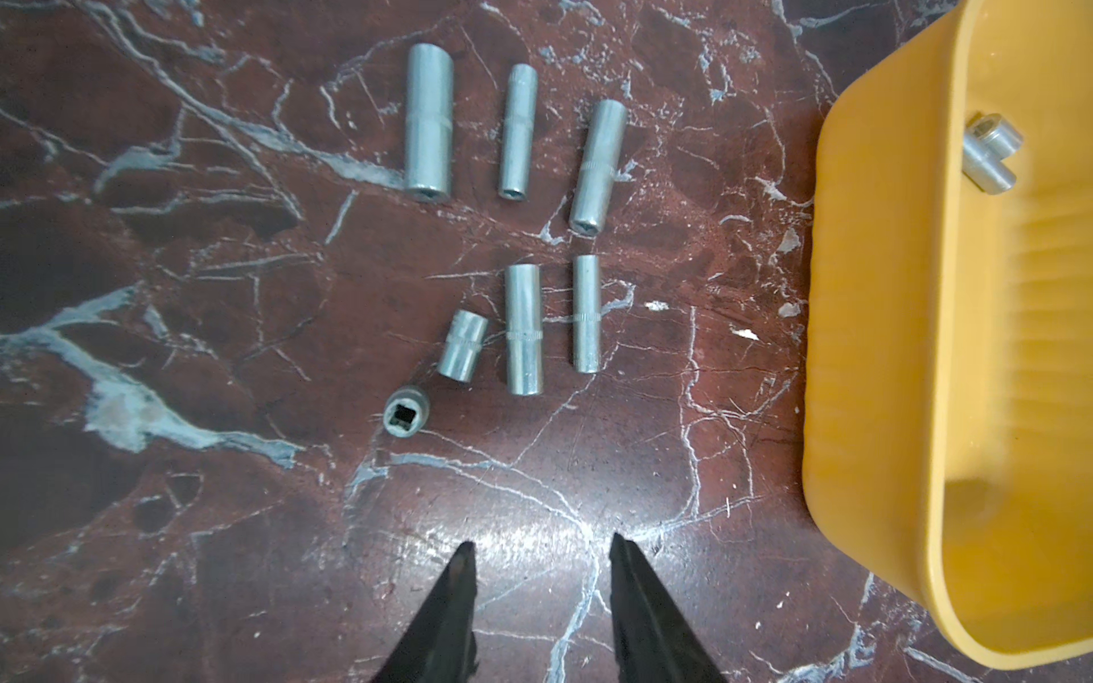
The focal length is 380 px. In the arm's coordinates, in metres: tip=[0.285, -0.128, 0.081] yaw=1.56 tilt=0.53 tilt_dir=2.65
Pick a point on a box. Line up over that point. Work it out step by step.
Box: pixel (875, 354)
Going straight down, the gripper lands at: (503, 468)
Offset right in the image ~ 0.141 m
Offset up in the image ~ 0.045 m
Image right, in the arm's axes = (cos(yaw), sin(yaw)) = (cos(1.56), sin(1.56)) = (0.011, 1.000)
Image up, in the arm's axes = (-sin(yaw), cos(yaw)) = (-1.000, 0.011)
Move = offset right * image right + offset up * image up = 0.141 * (0.011, 1.000) + 0.045 * (-1.000, 0.011) = (-0.043, 0.141) m
Goal = tip + move = (0.285, -0.128) + (-0.043, 0.141) = (0.242, 0.013) m
Length of the move = sqrt((-0.043)**2 + 0.141**2) = 0.147 m
Lined up to begin with (within 0.02 m)? 0.147 >= 0.02, so no
